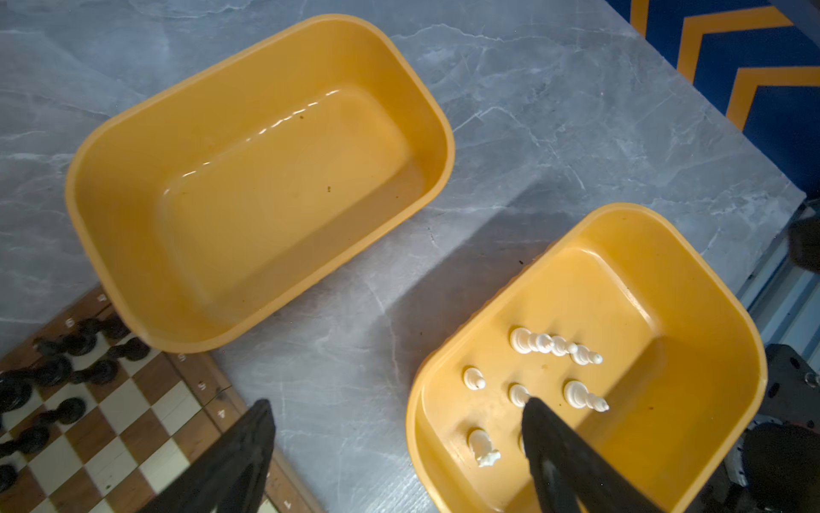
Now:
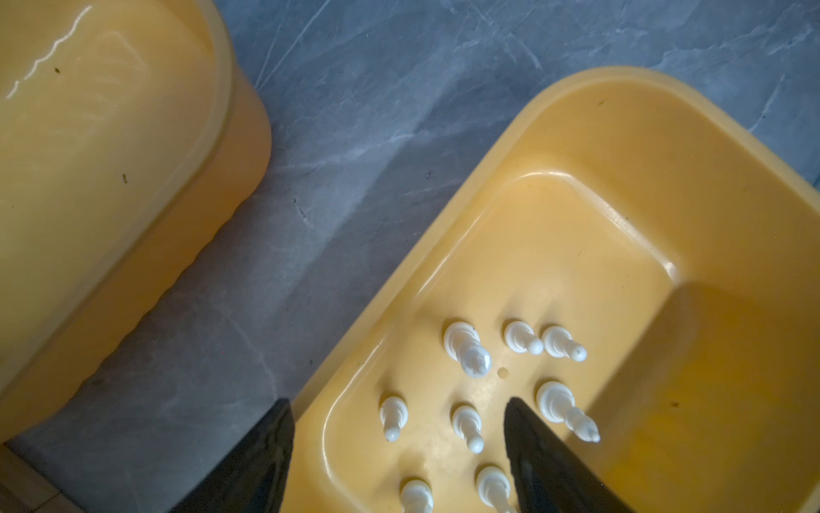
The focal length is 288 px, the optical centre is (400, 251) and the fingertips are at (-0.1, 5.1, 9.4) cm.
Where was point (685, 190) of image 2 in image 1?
[664, 276]
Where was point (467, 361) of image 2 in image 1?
[523, 355]
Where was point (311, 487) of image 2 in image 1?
[416, 421]
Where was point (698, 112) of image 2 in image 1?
[676, 238]
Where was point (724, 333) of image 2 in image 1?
[681, 367]
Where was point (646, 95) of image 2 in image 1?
[648, 221]
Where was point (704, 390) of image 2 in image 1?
[668, 399]
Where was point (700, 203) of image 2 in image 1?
[671, 285]
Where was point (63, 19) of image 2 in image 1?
[319, 92]
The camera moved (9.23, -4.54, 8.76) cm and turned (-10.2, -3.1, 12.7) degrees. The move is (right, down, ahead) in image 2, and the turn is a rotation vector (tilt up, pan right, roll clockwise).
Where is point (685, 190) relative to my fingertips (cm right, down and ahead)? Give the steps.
Same point in image 1: (664, 276)
Lens distortion: small, but non-square pixels can throw off triangulation
Estimated depth ≈ 13.2 cm
Right of the camera ≈ 13.1 cm
Down from the camera ≈ -2.6 cm
Offset = (right, down, depth) - fingertips = (13.1, -2.6, 13.2) - (-0.1, 5.1, 9.4) = (13.2, -7.7, 3.8) cm
If I closed now, would that point be between the fingertips? no
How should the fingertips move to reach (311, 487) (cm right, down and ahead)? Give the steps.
Same point in image 1: (416, 421)
Lens distortion: small
Without the rotation = (416, 421) rotated by (10.2, 3.1, -12.7) degrees = (459, 351)
Parallax in x = 459 - 311 = 148 px
Pixels from centre = 459 - 400 = 59 px
Depth = (focal length × move right - pixels from centre × move ahead) / parallax = (288 × 9.23 - 59 × 8.76) / 148 = (2658.24 - 516.84) / 148 = 2141.4 / 148 = 14.5 cm
Right of the camera ≈ -4.5 cm
Down from the camera ≈ 11.1 cm
Offset = (right, down, depth) - fingertips = (-4.5, 11.1, 14.5) - (-0.1, 5.1, 9.4) = (-4.4, 6.0, 5.1) cm
If I closed now, would that point be between the fingertips? no
